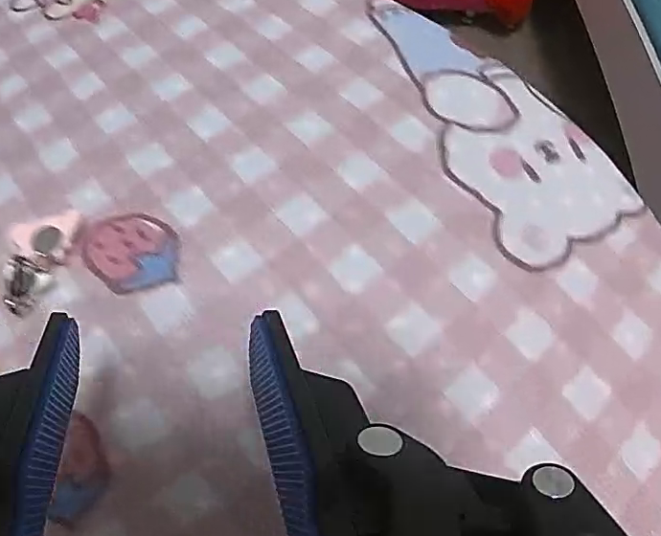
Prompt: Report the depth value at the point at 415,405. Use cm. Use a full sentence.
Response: The distance from the camera to the point at 415,405 is 15.1 centimetres.

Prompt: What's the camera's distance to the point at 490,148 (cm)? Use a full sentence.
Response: From where the picture was taken, the point at 490,148 is about 19.2 centimetres away.

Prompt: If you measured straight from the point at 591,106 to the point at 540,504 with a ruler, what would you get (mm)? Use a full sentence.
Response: A string stretched from the point at 591,106 to the point at 540,504 would measure 1226 millimetres.

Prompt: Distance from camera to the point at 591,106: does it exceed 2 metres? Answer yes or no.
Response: no

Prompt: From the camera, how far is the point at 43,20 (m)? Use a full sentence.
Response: The point at 43,20 lies at roughly 0.224 metres from the camera.

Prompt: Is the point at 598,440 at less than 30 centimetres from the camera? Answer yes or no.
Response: yes

